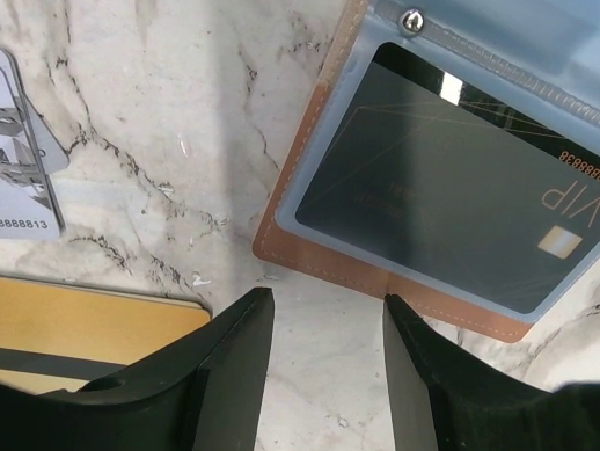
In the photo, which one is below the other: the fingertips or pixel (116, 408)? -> In the photo, pixel (116, 408) is below the fingertips.
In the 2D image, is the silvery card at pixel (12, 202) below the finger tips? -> No.
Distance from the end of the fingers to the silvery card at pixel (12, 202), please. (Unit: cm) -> approx 10.2 centimeters
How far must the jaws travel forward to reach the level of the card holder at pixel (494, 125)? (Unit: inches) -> The card holder at pixel (494, 125): 0.6 inches.
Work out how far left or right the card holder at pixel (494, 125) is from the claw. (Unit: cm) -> Probably 4.4 centimeters to the right.
